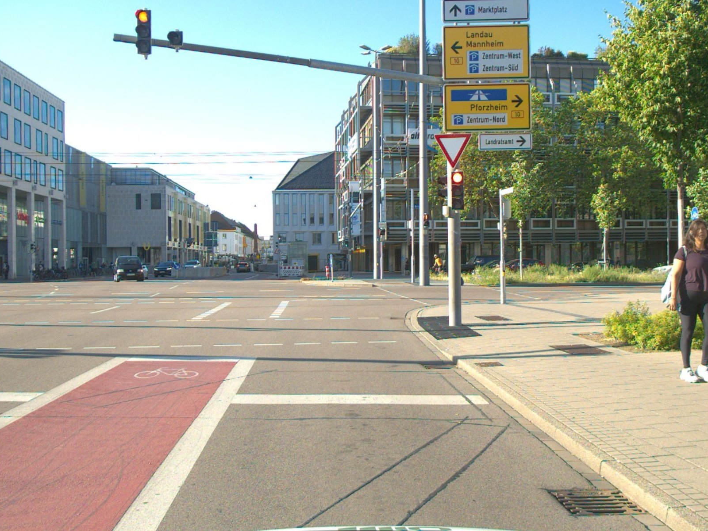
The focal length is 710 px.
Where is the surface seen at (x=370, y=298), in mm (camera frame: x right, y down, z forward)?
(581, 1162, 26003)

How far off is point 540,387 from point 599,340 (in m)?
4.84

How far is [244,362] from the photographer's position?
1043 cm

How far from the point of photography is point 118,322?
1642 cm

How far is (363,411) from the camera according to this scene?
7181 millimetres

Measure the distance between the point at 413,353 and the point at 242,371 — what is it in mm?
3181

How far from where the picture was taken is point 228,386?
27.7ft

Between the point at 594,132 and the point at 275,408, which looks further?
the point at 594,132

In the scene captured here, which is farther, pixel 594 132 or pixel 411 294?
pixel 594 132

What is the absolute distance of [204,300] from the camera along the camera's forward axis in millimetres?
25415

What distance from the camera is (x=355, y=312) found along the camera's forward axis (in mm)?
19478

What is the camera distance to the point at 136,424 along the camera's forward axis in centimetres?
646

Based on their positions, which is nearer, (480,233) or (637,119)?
(637,119)

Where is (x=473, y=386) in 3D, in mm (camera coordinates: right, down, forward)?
(1432, 1388, 8594)

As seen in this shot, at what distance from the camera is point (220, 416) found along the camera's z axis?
22.5 ft

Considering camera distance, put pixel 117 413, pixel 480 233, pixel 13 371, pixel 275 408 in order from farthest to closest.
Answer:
pixel 480 233 > pixel 13 371 > pixel 275 408 > pixel 117 413

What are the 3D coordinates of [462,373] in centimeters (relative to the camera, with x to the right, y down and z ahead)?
(145, 138, 954)

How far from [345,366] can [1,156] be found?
238 feet

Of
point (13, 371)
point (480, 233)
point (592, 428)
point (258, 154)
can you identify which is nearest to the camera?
point (592, 428)

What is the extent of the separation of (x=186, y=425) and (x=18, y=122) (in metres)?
79.5

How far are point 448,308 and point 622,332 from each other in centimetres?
891

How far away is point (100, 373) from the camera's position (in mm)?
9253

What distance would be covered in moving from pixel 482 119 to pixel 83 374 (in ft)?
32.9
